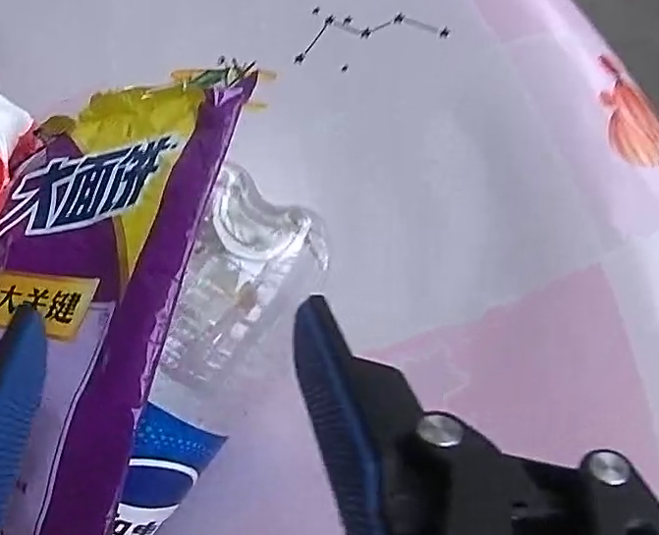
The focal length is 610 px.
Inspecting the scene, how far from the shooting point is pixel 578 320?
0.19m

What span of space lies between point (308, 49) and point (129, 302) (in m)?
0.18

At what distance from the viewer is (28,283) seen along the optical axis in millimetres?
166

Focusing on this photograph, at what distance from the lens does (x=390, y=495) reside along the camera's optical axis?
8.0 centimetres

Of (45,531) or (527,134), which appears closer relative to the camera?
(45,531)

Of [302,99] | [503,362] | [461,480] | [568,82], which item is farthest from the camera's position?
[302,99]

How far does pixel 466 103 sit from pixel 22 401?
205 millimetres

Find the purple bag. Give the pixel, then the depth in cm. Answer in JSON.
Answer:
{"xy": [74, 307], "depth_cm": 15.4}

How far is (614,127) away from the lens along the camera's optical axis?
21.8 cm

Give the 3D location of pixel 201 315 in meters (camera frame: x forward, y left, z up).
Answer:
(0.173, 0.036, -0.014)

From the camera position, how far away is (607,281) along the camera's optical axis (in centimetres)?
19.5

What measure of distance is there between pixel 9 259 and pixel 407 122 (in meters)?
0.17

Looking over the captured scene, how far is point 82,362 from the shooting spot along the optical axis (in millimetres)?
143

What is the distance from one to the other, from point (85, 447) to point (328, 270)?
122 millimetres

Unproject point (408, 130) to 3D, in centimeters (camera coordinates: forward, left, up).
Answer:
(24.7, -3.4, 5.5)

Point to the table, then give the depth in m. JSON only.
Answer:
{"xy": [516, 150], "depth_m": 0.227}

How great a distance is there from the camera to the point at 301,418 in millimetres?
211

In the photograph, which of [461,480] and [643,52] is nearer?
[461,480]

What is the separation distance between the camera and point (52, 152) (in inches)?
7.61
